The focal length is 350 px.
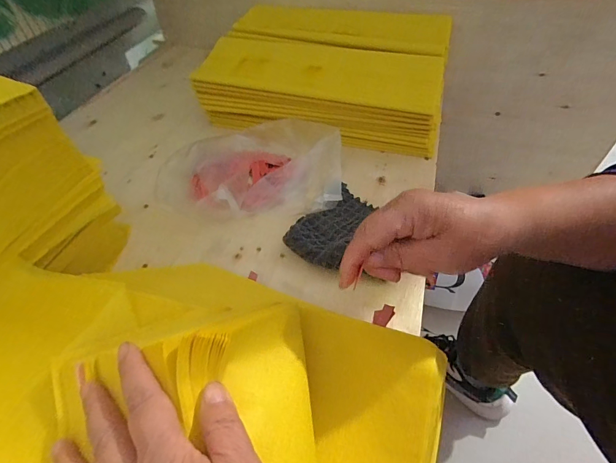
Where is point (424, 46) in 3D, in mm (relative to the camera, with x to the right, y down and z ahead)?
(184, -290, 534)

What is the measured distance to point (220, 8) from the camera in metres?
0.730

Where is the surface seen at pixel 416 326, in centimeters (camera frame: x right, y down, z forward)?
(11.1, 9.6, 35.2)

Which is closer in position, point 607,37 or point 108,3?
point 607,37

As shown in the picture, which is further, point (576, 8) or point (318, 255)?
point (576, 8)

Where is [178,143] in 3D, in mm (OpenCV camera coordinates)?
(-204, -139, 551)

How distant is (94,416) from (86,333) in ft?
0.248

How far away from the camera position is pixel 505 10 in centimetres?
57.3

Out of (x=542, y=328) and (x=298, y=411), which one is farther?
(x=542, y=328)

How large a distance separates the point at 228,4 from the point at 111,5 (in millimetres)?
237

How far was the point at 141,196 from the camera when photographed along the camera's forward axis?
1.603 ft

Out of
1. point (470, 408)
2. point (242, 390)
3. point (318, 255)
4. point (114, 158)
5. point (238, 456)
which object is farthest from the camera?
point (470, 408)

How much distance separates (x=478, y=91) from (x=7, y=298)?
0.783 meters

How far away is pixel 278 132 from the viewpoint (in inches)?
18.82

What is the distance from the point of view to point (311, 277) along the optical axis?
0.388 m

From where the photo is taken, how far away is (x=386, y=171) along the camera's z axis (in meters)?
0.498

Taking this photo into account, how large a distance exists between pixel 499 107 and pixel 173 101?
0.651m

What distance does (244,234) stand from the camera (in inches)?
16.81

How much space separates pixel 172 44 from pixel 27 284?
0.681 metres

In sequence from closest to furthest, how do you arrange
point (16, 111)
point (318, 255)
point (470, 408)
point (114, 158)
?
point (16, 111)
point (318, 255)
point (114, 158)
point (470, 408)

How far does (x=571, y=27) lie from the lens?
57.1 cm

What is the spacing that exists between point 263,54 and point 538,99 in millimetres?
537

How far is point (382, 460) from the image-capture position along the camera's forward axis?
24.6 centimetres
